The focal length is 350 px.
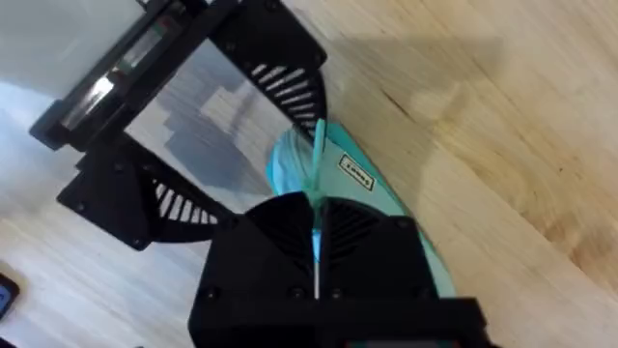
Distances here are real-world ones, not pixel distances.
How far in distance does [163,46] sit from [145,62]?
0.035ft

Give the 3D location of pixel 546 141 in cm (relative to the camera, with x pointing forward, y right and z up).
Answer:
(29.9, 19.7, 2.3)

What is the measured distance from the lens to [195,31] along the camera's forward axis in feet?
0.519

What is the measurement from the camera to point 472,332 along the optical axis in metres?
0.097

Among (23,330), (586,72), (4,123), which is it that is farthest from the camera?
(23,330)

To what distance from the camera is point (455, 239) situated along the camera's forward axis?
0.325 metres

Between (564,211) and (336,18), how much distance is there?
26.0 cm

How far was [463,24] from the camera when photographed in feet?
0.909

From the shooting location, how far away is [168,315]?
359 millimetres

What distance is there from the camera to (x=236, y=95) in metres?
0.298

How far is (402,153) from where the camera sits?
0.305 meters

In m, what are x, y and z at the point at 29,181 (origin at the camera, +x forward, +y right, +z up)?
(0.326, -0.262, -0.011)

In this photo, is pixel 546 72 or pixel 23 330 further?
pixel 23 330

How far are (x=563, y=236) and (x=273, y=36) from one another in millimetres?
314

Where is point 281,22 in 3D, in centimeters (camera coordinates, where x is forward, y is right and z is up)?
(17.1, -1.5, 7.1)

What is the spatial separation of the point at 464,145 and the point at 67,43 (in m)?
0.281

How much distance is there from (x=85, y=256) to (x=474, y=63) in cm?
39.6

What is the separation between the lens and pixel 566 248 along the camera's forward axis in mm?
324

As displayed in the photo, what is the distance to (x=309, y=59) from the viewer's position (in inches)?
7.38

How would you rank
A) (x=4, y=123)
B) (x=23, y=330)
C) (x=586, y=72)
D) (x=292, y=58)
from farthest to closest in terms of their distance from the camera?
(x=23, y=330) → (x=4, y=123) → (x=586, y=72) → (x=292, y=58)

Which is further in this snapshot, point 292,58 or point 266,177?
point 266,177

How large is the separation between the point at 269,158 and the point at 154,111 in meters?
0.109

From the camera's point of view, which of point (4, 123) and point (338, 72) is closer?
point (338, 72)
